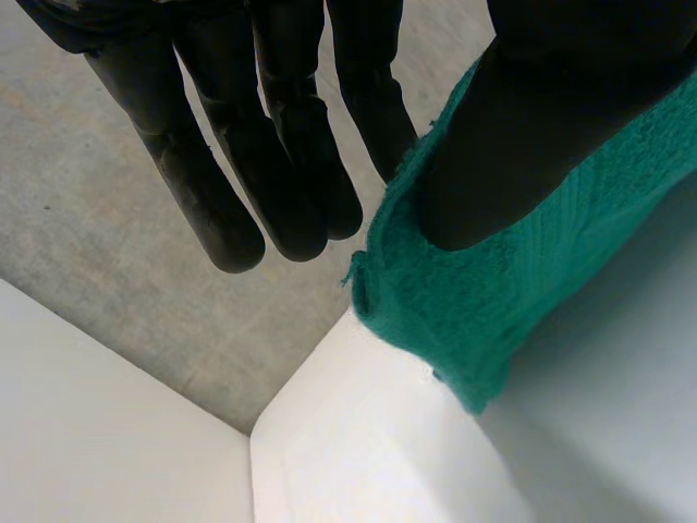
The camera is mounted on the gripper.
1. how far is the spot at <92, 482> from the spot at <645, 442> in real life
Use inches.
19.5 in.
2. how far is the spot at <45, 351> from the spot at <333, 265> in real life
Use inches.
17.2 in.
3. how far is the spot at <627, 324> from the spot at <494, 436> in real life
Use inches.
5.5 in.
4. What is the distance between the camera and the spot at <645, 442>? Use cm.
27.0 cm.
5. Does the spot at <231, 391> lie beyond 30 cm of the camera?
Yes.
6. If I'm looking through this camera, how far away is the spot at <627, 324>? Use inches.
12.9 in.
